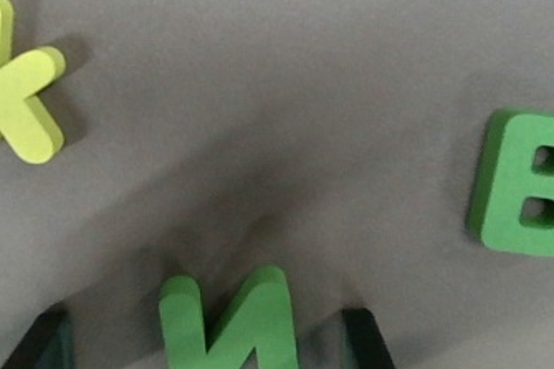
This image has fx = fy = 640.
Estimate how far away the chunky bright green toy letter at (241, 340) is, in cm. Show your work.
Actual size ≈ 2.9 cm
Edges: (165, 349), (293, 335)
Apparent size = √((293 - 165)² + (349 - 335)²) = 129 px
Distance from the camera = focal length × actual size / apparent size = 640 × 2.9 / 129 = 14.4 cm
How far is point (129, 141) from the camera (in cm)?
14.2
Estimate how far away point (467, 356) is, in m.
0.152
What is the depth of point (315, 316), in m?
0.150
